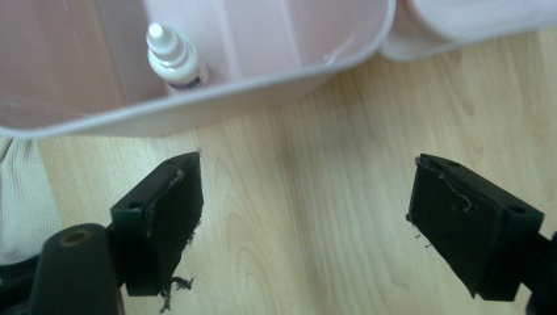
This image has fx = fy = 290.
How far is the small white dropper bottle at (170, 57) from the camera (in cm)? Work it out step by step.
True size ~ 2.7 cm
Edges: (155, 73), (188, 40)
Size in the image = sqrt((188 - 155)**2 + (73 - 40)**2) = 47 px
Distance = focal length * true size / size in the image = 290 * 2.7 / 47 = 16.7 cm
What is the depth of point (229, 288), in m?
0.232
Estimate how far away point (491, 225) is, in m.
0.066
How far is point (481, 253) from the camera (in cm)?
6.9
